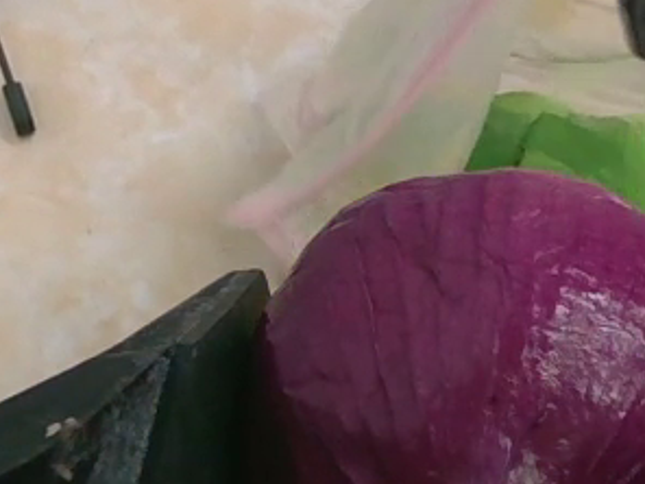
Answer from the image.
- At what distance from the camera does the surface at column 242, row 14 appear (cm)?
- roughly 47.0 centimeters
- For the surface at column 123, row 247 and the surface at column 543, row 288, which is farther from the camera?
- the surface at column 123, row 247
- Hey, which is nearer the camera, the surface at column 72, row 482 or the surface at column 88, row 131?
- the surface at column 72, row 482
